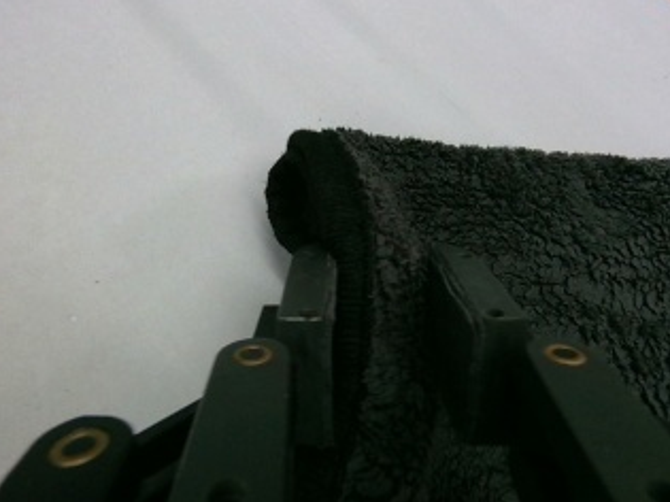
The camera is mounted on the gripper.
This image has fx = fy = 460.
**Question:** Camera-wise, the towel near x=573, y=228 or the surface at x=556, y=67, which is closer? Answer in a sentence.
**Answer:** The towel near x=573, y=228 is in front.

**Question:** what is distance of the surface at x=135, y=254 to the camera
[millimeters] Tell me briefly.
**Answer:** Approximately 117 millimetres.

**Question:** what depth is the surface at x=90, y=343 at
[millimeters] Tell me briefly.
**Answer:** 106 millimetres, roughly.

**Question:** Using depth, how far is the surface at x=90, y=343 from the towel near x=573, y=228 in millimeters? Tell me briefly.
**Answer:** roughly 119 millimetres

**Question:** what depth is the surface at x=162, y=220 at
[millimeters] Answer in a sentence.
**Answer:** I'd estimate 123 millimetres.

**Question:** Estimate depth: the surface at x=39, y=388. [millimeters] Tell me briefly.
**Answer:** 99 millimetres.

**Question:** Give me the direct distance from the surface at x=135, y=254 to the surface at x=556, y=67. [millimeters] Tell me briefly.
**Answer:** Close to 179 millimetres.

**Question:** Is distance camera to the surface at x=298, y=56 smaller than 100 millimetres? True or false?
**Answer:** false

